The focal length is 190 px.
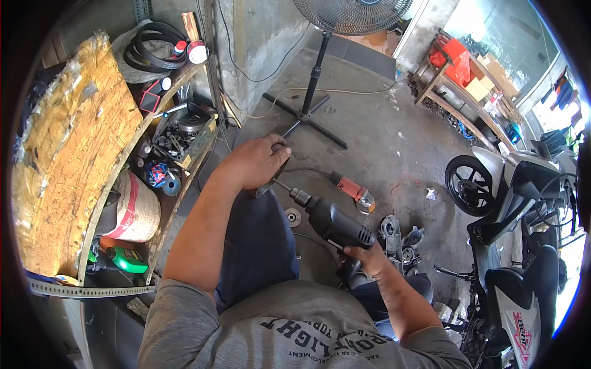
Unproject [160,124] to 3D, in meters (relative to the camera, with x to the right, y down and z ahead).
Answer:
(-0.571, -0.245, 0.575)

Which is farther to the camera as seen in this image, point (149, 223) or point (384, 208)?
point (384, 208)

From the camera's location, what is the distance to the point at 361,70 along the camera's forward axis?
1.447 metres

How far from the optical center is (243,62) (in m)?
0.678

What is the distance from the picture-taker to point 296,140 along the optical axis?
1010 millimetres

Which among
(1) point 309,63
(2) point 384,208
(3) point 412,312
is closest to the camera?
(3) point 412,312

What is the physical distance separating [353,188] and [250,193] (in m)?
0.619

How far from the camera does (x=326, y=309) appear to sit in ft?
0.896

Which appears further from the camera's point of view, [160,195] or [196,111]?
[196,111]

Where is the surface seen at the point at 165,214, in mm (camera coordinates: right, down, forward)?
(-597, 126, 661)

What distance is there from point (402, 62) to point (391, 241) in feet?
6.300

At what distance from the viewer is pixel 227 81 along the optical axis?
2.342 feet

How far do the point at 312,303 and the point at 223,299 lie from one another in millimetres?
202

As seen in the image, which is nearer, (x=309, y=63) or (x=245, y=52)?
(x=245, y=52)

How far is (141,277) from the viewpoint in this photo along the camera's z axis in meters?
0.515

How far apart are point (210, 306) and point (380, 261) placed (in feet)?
1.123

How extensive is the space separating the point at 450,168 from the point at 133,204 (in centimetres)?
161.6

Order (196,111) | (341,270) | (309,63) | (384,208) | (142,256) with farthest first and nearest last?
(309,63) > (384,208) > (196,111) > (142,256) > (341,270)

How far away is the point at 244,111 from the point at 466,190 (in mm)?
1412

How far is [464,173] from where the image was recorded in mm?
1200

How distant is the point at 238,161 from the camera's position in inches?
10.87

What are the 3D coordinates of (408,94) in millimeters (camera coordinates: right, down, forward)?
(1050, -900, 1496)

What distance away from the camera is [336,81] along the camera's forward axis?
1294 millimetres
